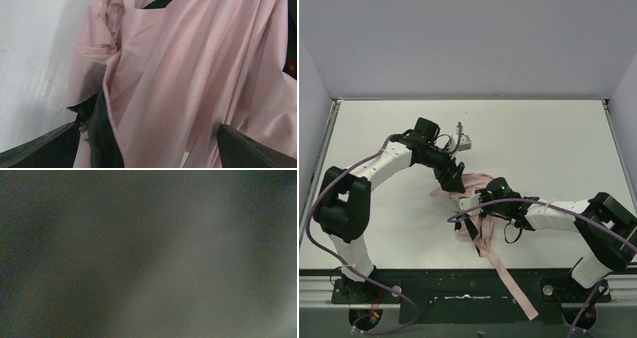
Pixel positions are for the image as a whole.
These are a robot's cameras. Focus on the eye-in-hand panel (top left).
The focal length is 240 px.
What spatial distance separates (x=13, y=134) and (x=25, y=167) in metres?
0.14

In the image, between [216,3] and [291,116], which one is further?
[216,3]

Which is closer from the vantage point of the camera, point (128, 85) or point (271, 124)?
point (271, 124)

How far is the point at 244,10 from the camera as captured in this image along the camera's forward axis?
0.436 ft

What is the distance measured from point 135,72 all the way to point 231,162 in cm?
7.4

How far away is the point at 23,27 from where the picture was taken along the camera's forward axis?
21.4 centimetres

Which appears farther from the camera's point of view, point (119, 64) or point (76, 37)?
point (76, 37)

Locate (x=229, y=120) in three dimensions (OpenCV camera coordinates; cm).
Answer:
(4.8, 2.2, 13.9)

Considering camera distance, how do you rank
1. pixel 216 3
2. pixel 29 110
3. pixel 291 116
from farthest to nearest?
pixel 29 110, pixel 216 3, pixel 291 116

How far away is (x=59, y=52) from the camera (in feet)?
0.73

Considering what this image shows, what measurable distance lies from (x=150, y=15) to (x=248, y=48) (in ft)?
0.20

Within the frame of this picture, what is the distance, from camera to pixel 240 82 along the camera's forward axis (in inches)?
5.34

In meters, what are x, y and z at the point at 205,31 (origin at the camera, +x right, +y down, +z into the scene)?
(0.032, -0.029, 0.135)

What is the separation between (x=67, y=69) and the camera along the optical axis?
0.22 metres

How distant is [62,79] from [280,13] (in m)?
0.18

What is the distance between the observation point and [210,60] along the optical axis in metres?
0.13

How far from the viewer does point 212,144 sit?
0.454 feet

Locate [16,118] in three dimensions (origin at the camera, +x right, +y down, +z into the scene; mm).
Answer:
(-113, 29, 208)

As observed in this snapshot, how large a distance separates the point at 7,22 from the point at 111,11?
9.7 centimetres

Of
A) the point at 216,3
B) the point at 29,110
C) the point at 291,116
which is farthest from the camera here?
the point at 29,110

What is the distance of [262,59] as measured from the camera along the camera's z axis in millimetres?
131

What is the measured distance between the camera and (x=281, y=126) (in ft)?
0.39

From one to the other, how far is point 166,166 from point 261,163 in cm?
6.6
